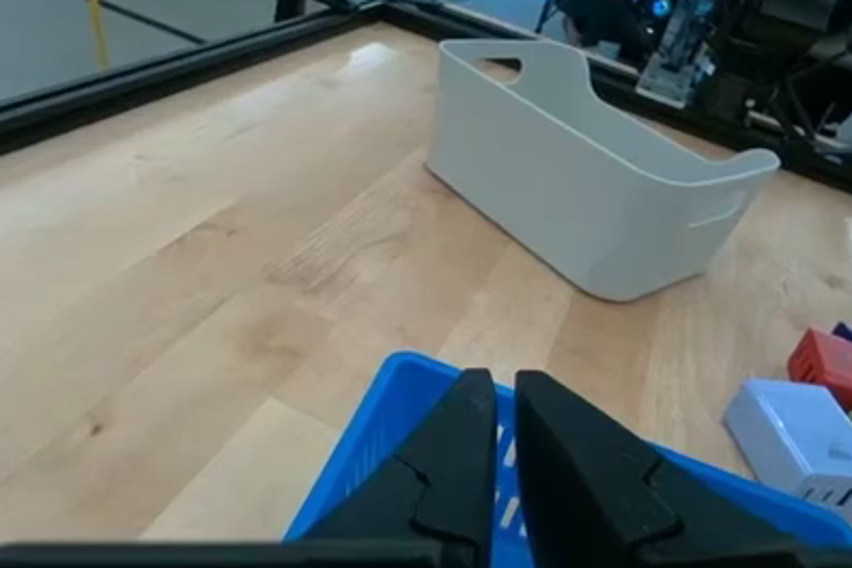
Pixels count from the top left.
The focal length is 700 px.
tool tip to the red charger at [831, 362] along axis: 220 millimetres
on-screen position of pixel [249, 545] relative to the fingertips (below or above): below
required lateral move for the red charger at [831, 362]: right
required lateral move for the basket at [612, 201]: right
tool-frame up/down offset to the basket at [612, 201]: down 37 millimetres
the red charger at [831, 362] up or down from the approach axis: down
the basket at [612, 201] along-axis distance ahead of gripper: 268 millimetres
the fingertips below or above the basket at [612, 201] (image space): below
